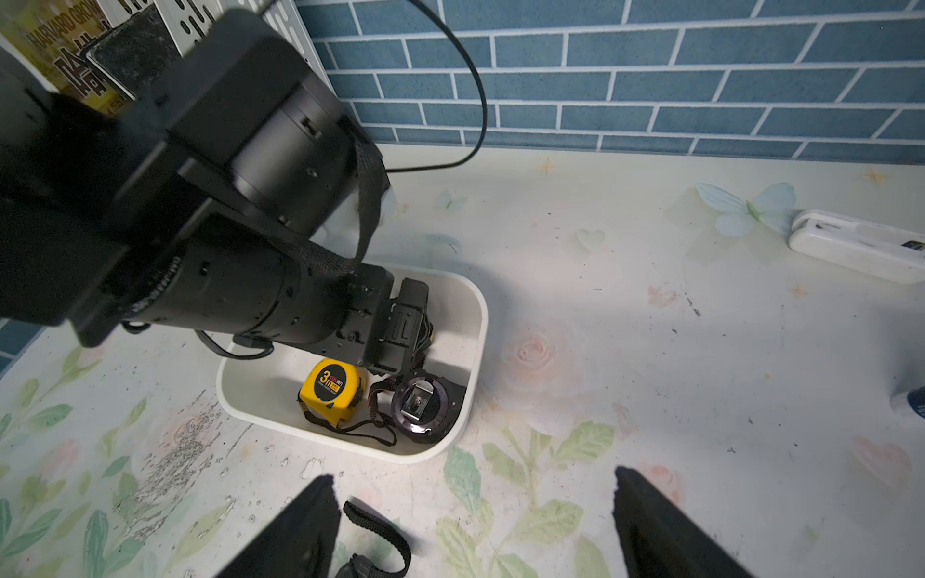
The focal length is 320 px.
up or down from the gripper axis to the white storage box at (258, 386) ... Down
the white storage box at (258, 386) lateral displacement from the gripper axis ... 8.6 in left
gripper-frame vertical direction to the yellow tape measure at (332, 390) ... Down
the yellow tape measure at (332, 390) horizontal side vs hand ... Left
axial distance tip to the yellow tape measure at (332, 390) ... 7.3 in
